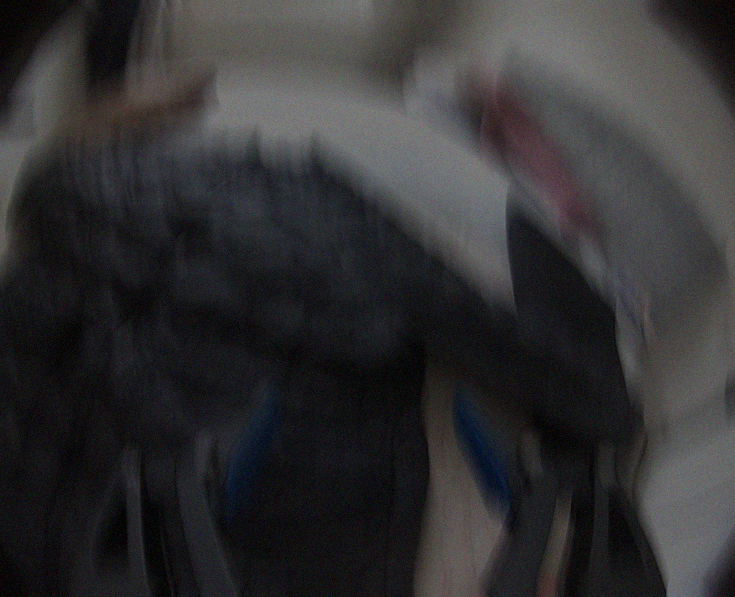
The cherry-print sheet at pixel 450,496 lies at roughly 24 centimetres from the camera.
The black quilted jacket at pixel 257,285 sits 26 centimetres from the camera.
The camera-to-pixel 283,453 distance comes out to 19 centimetres.
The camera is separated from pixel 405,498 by 19 centimetres.
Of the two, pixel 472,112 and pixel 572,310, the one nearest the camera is pixel 572,310.
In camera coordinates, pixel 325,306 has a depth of 27 centimetres.
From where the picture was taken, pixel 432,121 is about 112 centimetres away.
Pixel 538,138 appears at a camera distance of 101 centimetres.
